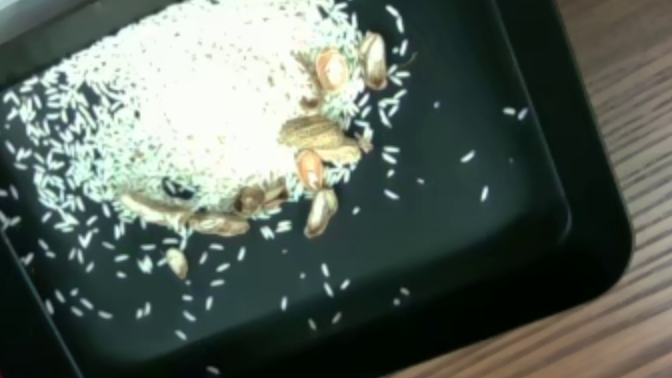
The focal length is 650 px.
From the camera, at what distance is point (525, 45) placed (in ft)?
0.894

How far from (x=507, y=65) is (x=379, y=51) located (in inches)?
2.18

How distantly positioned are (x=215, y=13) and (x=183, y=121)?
49mm

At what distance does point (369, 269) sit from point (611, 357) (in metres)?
0.123

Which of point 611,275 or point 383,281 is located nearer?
point 611,275

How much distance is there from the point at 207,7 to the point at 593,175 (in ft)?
0.574

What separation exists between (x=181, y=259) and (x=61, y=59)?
105mm

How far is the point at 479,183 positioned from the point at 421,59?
61mm

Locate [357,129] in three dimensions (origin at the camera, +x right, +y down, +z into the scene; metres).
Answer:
(0.009, -0.026, 0.287)

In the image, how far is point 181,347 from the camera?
311 millimetres

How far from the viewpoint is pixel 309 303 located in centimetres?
30.6

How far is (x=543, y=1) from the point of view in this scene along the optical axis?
247 millimetres

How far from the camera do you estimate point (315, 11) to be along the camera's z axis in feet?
0.904

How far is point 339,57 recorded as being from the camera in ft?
0.911

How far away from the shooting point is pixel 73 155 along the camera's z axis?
28.9cm

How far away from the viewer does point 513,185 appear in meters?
0.296

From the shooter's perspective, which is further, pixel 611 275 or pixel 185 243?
pixel 185 243

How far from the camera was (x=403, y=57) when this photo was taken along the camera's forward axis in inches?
11.06

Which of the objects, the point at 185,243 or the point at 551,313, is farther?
the point at 185,243

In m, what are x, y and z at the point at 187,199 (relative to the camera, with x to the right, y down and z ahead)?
(-0.068, 0.005, 0.291)

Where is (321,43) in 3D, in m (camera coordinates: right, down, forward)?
(-0.007, -0.062, 0.278)
